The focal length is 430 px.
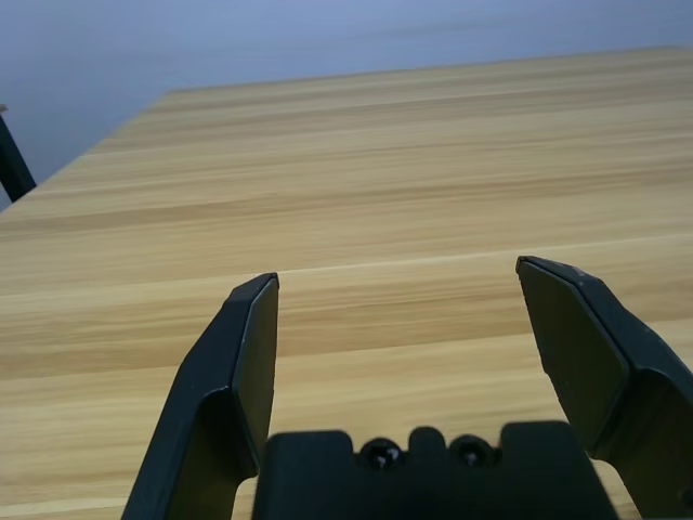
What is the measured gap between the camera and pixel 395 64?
2.177 ft

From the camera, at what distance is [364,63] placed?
0.663m

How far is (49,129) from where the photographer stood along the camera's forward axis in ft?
2.344

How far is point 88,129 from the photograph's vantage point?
0.714 m

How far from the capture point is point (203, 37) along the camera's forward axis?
0.644 meters

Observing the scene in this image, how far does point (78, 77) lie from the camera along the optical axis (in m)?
0.673

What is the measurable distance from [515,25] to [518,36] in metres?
0.016

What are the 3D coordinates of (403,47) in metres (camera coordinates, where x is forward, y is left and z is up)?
(0.651, -0.085, 0.326)

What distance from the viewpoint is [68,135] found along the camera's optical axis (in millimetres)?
720

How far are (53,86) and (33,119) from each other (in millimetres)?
75

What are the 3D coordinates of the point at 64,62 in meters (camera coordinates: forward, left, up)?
(0.662, 0.442, 0.309)

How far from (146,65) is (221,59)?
11.9 cm

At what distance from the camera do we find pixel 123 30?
0.640m

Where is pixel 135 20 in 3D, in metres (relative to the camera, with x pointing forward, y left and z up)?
(0.632, 0.315, 0.358)

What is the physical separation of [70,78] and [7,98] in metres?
0.117

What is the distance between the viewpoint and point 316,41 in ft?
2.122
